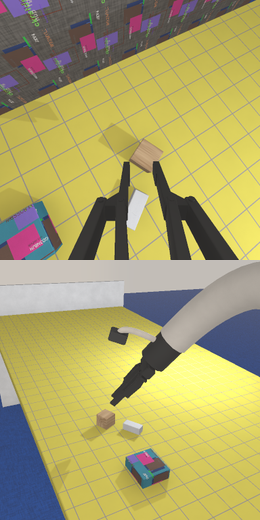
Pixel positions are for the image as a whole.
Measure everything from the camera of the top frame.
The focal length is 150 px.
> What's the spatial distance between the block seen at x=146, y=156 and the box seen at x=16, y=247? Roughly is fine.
about 206 mm
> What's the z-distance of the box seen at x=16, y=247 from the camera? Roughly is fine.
about 195 mm
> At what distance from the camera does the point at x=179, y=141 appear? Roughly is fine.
about 282 mm
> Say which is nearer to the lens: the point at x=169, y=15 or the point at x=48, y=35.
the point at x=48, y=35
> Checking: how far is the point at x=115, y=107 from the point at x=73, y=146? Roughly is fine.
about 103 mm
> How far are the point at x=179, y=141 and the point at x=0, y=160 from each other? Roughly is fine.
about 302 mm
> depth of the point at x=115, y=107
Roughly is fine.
about 291 mm
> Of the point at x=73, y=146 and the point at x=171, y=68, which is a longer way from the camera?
the point at x=171, y=68
